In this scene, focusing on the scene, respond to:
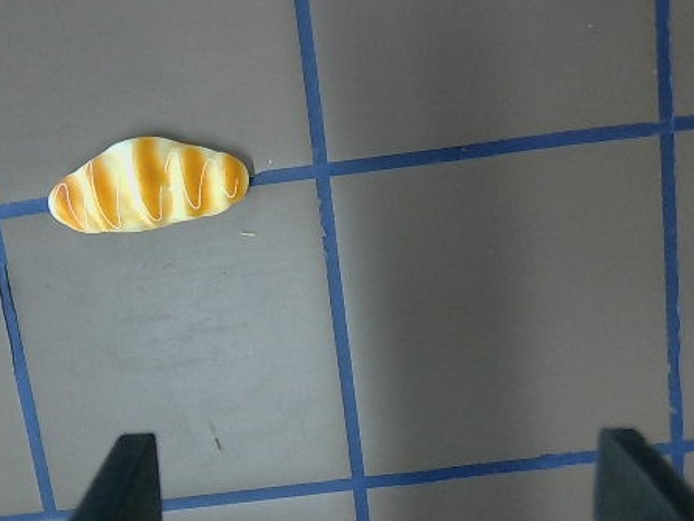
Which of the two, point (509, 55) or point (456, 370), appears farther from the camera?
point (456, 370)

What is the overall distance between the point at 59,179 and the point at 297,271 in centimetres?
18.0

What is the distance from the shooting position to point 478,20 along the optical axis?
493 mm

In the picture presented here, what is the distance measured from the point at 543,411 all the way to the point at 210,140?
1.027ft

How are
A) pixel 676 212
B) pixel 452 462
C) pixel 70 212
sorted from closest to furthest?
pixel 70 212 < pixel 676 212 < pixel 452 462

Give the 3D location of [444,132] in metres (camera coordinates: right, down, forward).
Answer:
(0.067, -0.088, 0.506)

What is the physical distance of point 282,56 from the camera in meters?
0.495

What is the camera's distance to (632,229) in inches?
20.47

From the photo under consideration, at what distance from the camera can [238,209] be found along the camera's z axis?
51.4 cm

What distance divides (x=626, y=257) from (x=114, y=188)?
1.176ft

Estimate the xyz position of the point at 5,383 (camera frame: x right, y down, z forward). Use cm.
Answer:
(-25.5, 9.2, 53.6)

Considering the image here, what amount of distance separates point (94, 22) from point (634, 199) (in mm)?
391

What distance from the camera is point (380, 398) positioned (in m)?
0.542

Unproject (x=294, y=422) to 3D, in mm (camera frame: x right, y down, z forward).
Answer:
(-39, 122, 545)

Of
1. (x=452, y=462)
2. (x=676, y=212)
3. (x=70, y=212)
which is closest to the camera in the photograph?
(x=70, y=212)

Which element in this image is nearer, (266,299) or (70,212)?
(70,212)

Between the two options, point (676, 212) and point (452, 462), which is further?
point (452, 462)

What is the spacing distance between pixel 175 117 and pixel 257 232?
0.098 meters

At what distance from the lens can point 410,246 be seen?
52.1cm

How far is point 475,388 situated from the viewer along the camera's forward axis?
1.775ft

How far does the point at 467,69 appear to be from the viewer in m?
0.499

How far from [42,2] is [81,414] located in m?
0.296

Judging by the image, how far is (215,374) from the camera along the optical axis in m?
0.537
